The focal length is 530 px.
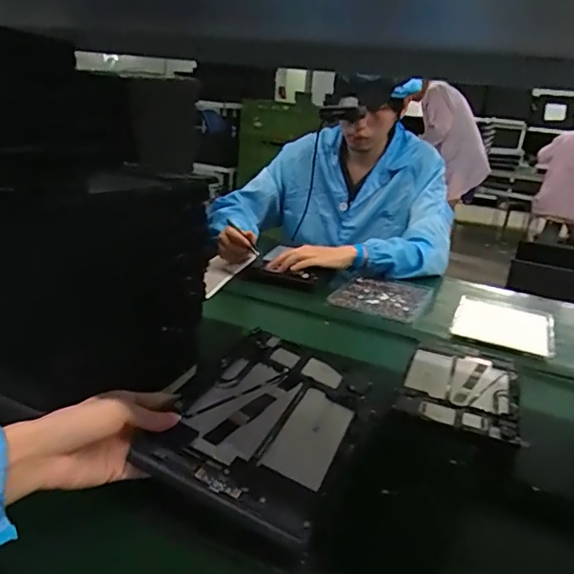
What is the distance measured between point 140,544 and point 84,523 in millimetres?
46

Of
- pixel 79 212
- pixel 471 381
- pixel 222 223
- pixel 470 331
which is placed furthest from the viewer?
pixel 222 223

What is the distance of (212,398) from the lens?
0.491m

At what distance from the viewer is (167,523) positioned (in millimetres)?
411

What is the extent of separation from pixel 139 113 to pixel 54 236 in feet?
2.978

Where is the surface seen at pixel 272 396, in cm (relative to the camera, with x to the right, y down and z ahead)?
(-1.4, 10.8, 51.8)

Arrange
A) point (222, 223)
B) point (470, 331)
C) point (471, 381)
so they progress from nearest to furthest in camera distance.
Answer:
point (471, 381) < point (470, 331) < point (222, 223)

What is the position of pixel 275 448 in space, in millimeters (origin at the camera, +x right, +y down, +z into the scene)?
(-10, 137, 447)

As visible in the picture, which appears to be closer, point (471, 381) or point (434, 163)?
point (471, 381)

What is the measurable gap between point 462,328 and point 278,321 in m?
0.329

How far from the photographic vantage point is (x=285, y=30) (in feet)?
2.478

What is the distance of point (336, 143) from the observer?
1421 mm

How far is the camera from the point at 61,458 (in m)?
0.379

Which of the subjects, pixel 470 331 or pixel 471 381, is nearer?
pixel 471 381

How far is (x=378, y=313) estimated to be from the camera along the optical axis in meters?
0.991

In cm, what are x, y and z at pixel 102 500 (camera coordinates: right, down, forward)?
(-14.4, 16.7, 41.1)

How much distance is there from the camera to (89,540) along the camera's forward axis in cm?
39.6

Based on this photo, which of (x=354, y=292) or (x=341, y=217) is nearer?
(x=354, y=292)

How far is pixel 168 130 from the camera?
1.446 meters

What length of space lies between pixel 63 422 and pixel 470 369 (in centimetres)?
58.4

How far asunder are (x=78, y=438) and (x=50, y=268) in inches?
7.73

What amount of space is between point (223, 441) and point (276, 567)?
0.104m

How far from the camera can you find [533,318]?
100.7 centimetres
